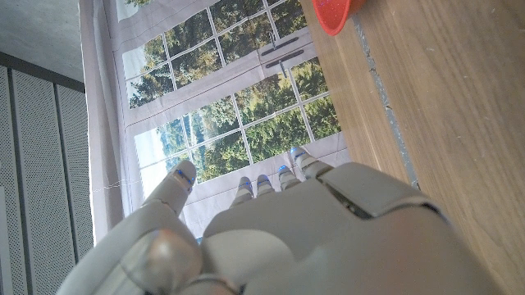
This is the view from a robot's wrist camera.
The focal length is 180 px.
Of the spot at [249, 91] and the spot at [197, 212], the spot at [249, 91] is lower.
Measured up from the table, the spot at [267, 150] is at nine inches.
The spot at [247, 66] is nine inches above the table.
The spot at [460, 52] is zero inches above the table.
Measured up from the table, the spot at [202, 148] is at seventeen inches.
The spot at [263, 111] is eight inches above the table.
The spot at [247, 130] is eleven inches above the table.
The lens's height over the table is six inches.
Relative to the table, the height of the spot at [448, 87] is zero inches.
